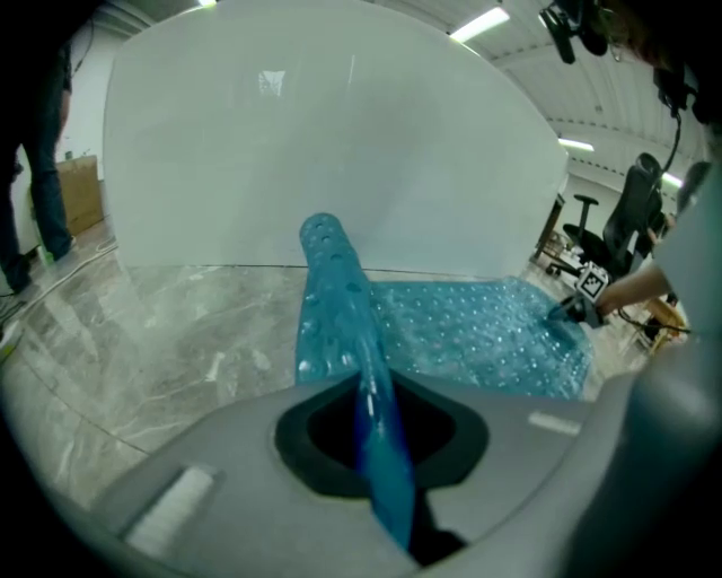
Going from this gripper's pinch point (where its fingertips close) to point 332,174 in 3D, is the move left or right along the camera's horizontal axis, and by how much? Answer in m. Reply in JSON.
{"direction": "left", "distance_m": 0.076}

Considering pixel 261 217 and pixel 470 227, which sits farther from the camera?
pixel 470 227

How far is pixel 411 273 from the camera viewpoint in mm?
436

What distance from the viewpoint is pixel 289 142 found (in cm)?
22.3

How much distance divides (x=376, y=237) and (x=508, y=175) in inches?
16.08

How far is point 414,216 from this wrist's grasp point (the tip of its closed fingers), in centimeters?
33.5

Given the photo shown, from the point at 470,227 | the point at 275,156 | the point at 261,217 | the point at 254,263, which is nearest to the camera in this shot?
the point at 275,156

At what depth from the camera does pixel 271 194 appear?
26.6 cm

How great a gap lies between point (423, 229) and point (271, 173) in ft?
1.104

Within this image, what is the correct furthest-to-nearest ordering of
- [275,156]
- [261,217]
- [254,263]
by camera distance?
1. [254,263]
2. [261,217]
3. [275,156]

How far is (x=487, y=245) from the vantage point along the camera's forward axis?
0.454 meters

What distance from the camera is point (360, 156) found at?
0.868ft

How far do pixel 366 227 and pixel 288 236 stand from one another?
0.161 meters

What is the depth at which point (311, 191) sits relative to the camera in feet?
0.925

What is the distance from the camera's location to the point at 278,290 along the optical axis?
0.930 feet

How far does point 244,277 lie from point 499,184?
2.100 feet

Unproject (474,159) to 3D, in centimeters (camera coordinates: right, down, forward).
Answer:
(24.0, -29.1, 30.0)

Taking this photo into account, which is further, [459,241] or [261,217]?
[459,241]

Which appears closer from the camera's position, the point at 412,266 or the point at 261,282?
the point at 261,282

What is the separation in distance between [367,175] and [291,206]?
0.153 m

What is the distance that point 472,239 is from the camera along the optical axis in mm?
429

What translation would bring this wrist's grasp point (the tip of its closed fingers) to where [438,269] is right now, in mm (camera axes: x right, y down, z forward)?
(184, -102, 348)

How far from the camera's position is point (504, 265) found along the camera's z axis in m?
0.528

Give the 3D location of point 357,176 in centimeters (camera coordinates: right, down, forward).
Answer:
(-2.4, -20.5, 28.5)

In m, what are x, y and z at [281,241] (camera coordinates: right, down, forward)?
(-0.180, -0.093, 0.319)

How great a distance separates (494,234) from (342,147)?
0.472m
